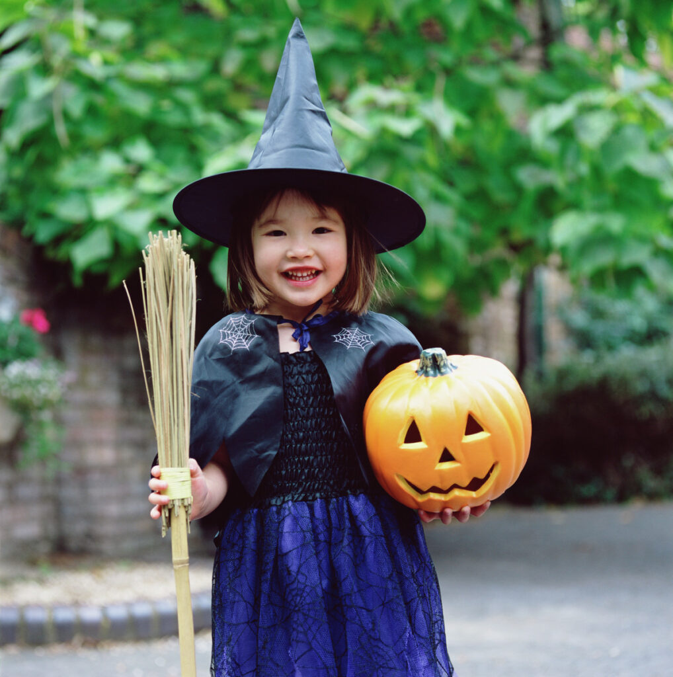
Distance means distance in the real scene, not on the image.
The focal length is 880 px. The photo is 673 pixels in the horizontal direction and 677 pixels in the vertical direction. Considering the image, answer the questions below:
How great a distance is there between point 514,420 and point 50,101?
3.28 m

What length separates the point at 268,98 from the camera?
18.7 ft

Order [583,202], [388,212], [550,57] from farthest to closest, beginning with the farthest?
[550,57] → [583,202] → [388,212]

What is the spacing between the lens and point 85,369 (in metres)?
6.00

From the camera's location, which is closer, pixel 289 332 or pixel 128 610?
pixel 289 332

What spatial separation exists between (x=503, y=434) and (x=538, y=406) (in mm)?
7743

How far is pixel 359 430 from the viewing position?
2.12 meters

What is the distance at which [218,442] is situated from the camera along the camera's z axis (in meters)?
2.04

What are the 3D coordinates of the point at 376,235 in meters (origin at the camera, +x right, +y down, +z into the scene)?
(0.11, -0.27, 2.34)

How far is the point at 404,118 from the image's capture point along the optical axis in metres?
4.39

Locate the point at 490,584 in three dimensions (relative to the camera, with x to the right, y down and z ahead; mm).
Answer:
(1038, 1651, 5934)

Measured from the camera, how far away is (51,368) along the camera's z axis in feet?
17.8

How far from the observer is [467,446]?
6.44 ft

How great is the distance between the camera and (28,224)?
16.3 ft

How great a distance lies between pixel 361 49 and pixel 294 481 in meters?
3.63

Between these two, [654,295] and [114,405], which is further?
[654,295]

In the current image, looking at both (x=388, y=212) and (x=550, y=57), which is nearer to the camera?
(x=388, y=212)

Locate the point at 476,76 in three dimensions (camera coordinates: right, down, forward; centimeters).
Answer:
(76, -142, 479)

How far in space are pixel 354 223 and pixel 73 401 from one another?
13.8 feet

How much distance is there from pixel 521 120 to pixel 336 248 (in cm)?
411

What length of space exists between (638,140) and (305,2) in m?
2.07

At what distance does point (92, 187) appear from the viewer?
4.51m

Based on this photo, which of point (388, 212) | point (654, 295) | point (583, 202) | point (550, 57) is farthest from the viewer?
point (654, 295)
